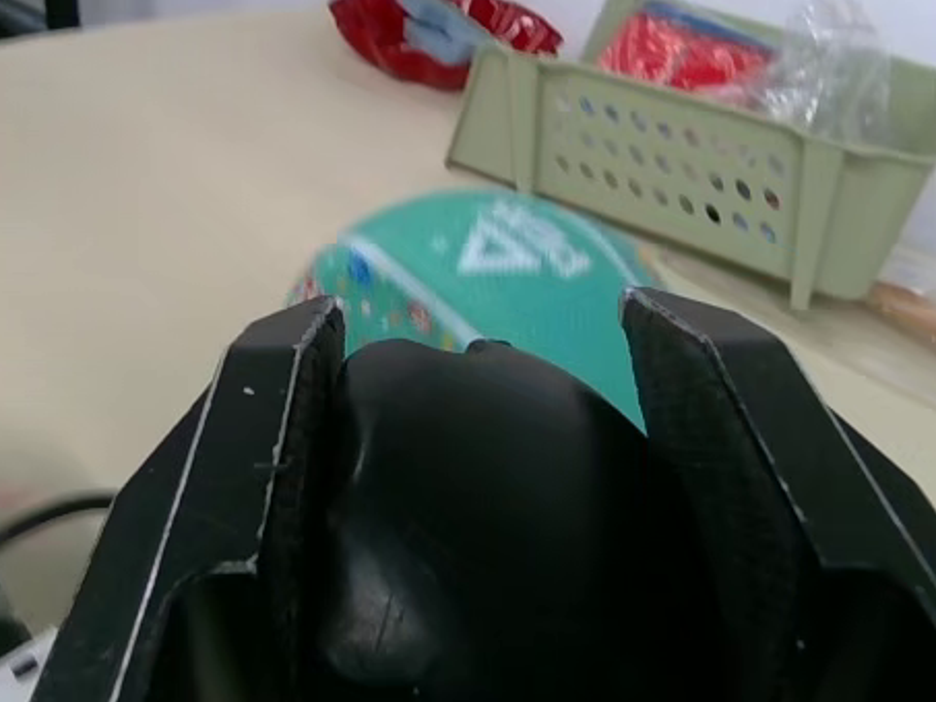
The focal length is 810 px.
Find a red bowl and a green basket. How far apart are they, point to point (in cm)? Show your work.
Red bowl: at (368, 17), depth ≈ 80.1 cm
Green basket: at (796, 205), depth ≈ 48.9 cm
Difference in the image plane ≈ 34.9 cm
Depth difference = 80.1 - 48.9 = 31.2 cm
Straight-line distance = sqrt(difference in the image plane^2 + depth difference^2) = sqrt(34.9^2 + 31.2^2) = 46.8 cm
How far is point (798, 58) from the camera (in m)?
0.55
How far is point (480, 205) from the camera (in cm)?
29.1
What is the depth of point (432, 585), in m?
0.07
